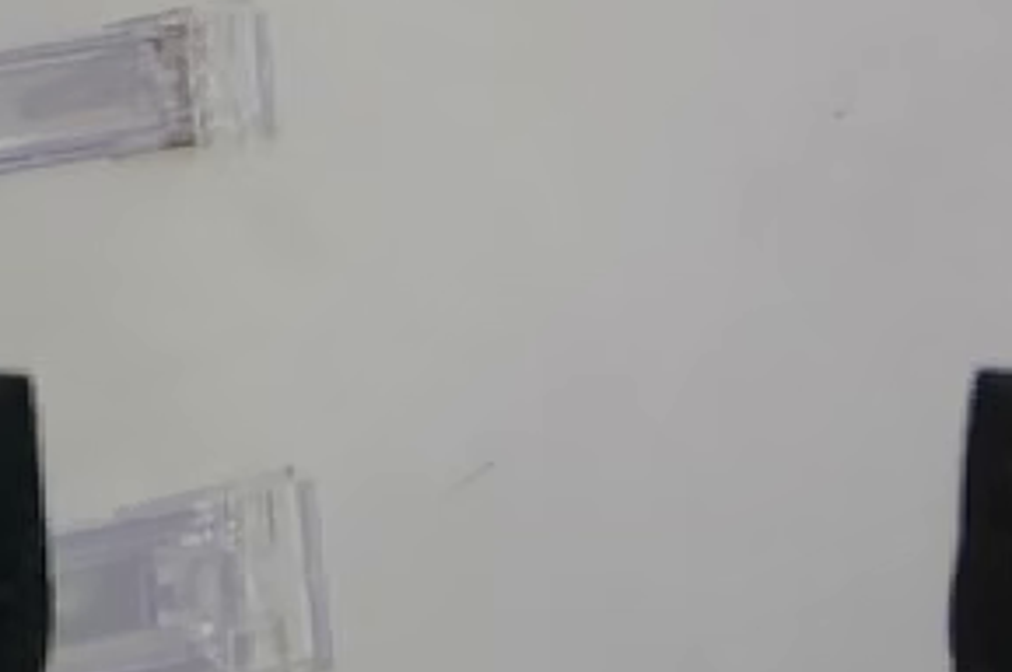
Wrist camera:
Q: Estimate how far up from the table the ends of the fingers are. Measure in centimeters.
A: about 20.1 cm
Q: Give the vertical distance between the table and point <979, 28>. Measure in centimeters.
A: about 0.0 cm
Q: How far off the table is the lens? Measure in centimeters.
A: about 31.4 cm
